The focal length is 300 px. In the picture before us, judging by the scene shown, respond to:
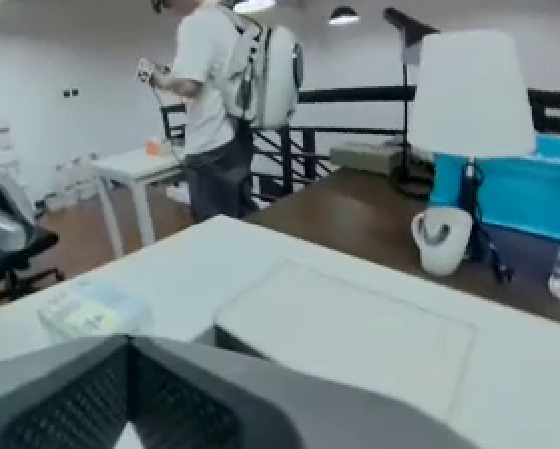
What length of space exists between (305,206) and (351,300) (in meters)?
0.48

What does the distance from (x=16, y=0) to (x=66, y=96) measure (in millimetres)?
1377

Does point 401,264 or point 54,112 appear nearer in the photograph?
point 401,264

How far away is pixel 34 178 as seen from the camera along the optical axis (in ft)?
8.76

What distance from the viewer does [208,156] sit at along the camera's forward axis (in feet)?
3.86

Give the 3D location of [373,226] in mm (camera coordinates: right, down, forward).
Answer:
(198, 5, 687)

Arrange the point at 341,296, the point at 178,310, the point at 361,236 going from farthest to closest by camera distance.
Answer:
the point at 361,236 → the point at 178,310 → the point at 341,296

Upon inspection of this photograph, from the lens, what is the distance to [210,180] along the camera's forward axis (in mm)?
1230

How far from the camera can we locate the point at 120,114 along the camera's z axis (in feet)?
11.15

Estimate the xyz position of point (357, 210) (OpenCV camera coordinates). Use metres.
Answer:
(0.184, -0.031, 0.766)

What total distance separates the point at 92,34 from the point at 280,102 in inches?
133.43

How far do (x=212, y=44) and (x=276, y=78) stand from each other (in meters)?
0.27

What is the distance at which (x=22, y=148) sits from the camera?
8.154 feet

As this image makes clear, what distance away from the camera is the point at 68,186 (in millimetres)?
3037

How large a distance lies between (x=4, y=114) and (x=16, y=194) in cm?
361.2

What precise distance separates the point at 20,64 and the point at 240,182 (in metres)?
3.26

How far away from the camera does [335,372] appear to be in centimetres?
26.5

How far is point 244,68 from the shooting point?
1054 mm

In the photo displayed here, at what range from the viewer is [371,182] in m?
0.94

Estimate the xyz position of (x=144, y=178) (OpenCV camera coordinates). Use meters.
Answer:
(-0.587, -0.204, 1.237)

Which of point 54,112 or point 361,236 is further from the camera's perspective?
point 54,112

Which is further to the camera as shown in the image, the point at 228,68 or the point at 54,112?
the point at 54,112

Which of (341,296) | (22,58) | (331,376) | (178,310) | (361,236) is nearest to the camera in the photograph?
(331,376)
